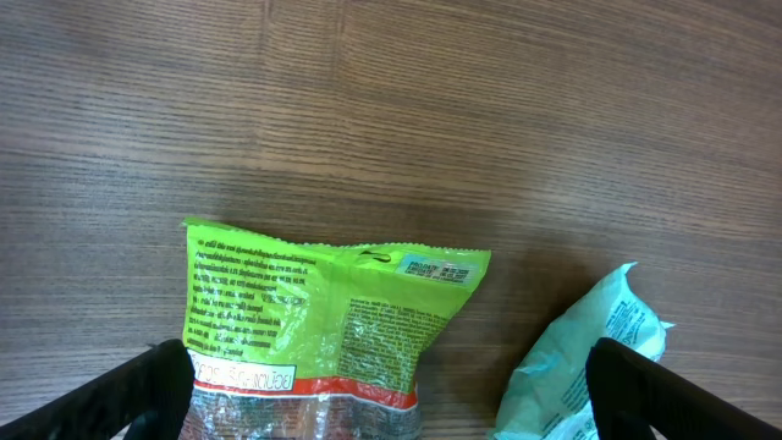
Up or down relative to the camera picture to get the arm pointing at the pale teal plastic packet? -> down
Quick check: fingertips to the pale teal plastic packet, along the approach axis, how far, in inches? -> 3.0
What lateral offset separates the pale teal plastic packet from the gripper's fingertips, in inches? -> 3.3 right
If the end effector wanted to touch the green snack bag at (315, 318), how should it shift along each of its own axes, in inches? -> 1.3 left; 1.8 down; 2.8 forward
